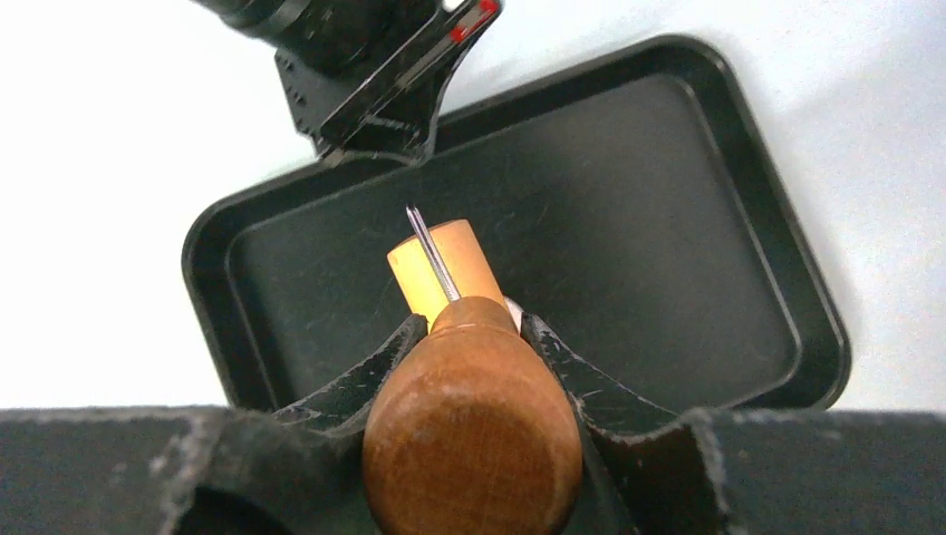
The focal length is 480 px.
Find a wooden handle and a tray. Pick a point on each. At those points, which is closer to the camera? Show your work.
Wooden handle: pixel (471, 454), depth: about 6.2 cm
Tray: pixel (602, 169), depth: about 30.2 cm
Depths: 6.2 < 30.2
Answer: wooden handle
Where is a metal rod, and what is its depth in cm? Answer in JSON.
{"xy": [428, 245], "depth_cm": 18.8}
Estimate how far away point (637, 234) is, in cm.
30.0
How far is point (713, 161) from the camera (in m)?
0.305
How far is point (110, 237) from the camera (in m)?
0.292
